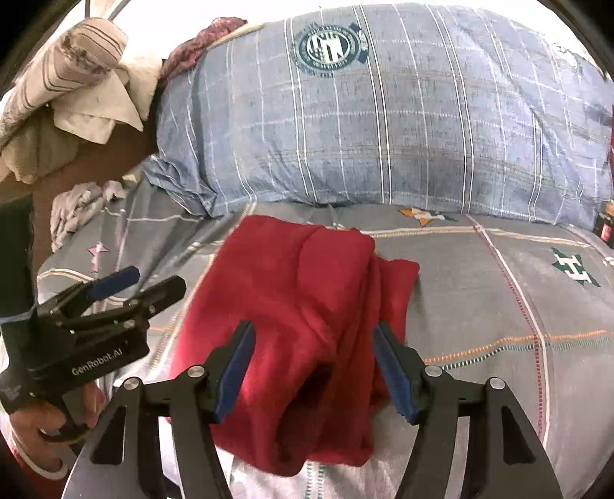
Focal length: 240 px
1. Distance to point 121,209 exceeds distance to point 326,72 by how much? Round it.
0.07 m
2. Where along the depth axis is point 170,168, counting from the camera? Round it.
0.50 m
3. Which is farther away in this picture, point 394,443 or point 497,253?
Point 497,253
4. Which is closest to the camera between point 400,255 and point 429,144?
Point 400,255
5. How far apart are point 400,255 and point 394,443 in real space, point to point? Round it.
0.22 m
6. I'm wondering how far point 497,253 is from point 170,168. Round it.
0.69 m
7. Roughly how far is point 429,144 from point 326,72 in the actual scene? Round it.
0.23 m
